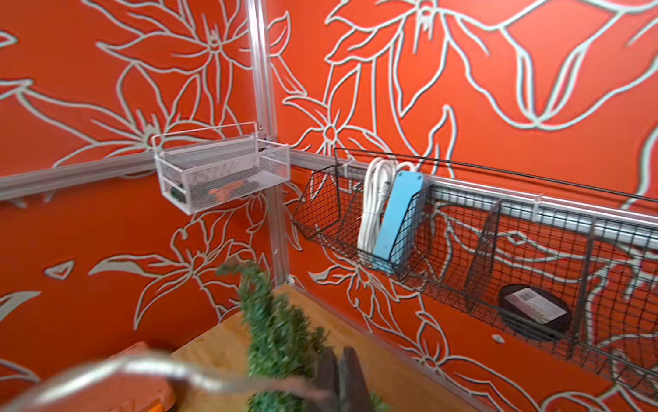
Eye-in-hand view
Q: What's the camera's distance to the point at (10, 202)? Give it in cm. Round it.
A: 52 centimeters.
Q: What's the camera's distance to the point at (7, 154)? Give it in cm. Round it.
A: 50 centimeters.
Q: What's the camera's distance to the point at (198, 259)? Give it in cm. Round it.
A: 78 centimeters.
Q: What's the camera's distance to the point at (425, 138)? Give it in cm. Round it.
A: 52 centimeters.
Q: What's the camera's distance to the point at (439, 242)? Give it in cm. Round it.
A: 57 centimeters.
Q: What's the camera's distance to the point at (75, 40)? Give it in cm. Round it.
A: 52 centimeters.
